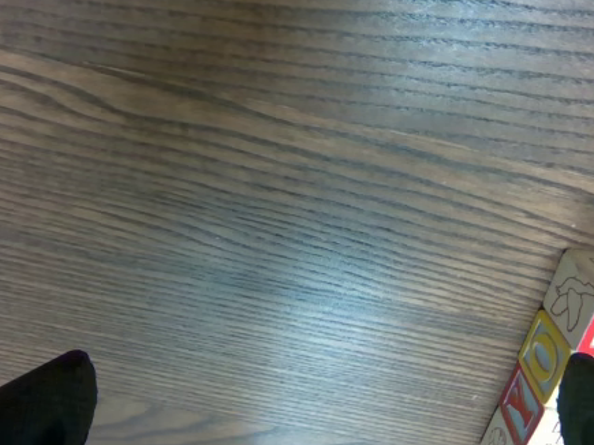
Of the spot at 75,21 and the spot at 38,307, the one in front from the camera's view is the spot at 75,21.
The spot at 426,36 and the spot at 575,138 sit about 0.067 metres from each other.
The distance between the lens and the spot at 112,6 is 0.149 metres.
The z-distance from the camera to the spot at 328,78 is 0.153 metres.
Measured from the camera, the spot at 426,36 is 0.145 metres away.
